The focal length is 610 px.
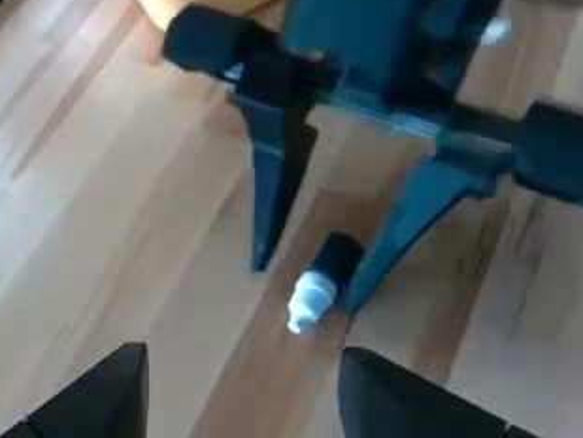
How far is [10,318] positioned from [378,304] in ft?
0.609

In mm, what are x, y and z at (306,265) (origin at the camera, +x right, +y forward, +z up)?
(6, 296, -22)

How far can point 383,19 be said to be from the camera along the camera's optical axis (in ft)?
0.647

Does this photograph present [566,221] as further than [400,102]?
Yes

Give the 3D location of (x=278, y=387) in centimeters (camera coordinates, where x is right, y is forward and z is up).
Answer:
(-0.6, 26.0, -7.3)

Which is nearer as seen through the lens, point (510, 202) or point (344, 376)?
point (344, 376)

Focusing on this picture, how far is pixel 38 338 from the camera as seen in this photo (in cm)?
28.9

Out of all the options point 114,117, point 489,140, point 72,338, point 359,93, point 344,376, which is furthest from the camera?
point 114,117

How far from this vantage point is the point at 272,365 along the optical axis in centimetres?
26.7

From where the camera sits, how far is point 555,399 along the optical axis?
24.6cm

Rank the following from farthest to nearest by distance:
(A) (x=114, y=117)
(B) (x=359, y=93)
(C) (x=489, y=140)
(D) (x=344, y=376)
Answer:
1. (A) (x=114, y=117)
2. (B) (x=359, y=93)
3. (C) (x=489, y=140)
4. (D) (x=344, y=376)

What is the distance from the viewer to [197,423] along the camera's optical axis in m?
0.254

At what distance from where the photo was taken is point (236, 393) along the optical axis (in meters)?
0.261

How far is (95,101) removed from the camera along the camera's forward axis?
0.391 m

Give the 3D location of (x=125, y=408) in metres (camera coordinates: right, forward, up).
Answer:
(-0.023, 0.080, -0.026)

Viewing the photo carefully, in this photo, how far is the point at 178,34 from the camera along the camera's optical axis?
264mm

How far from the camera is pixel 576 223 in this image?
0.957 ft

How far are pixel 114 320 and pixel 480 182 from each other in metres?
0.176

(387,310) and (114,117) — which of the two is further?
(114,117)

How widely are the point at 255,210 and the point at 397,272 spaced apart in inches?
2.80

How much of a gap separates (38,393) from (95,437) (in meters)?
0.234

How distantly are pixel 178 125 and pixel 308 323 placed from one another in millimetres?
160

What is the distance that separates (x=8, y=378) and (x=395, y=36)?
22.9cm
